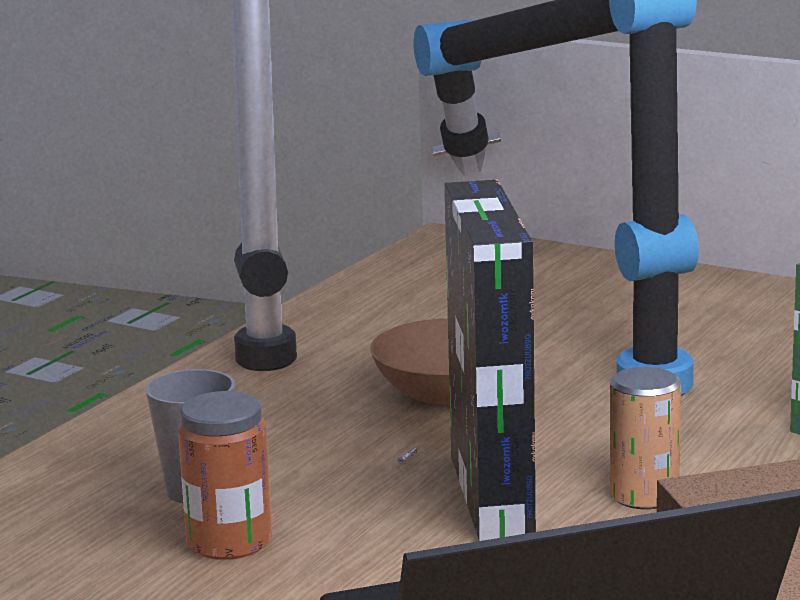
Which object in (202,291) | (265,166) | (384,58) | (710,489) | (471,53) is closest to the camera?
(710,489)

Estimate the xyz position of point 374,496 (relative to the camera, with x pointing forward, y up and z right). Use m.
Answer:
(1.959, -0.190, -0.025)

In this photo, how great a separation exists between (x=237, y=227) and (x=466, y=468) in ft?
10.144

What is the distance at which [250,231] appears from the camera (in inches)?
87.87

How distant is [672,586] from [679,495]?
262 mm

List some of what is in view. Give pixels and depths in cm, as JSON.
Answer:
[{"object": "jar", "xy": [225, 475], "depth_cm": 180.9}]

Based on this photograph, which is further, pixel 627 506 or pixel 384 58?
pixel 384 58

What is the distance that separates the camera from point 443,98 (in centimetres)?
254.6

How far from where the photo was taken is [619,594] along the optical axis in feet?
5.016

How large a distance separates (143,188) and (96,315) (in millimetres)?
337

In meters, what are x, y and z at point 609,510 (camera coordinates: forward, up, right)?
(1.914, -0.199, 0.198)

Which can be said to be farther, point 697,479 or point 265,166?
point 265,166

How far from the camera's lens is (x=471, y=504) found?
1.899m

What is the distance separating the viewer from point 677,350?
2.173 m

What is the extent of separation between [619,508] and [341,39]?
2898 mm

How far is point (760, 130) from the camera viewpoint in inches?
97.42

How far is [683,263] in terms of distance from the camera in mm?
2125

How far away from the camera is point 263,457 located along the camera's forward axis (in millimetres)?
1831
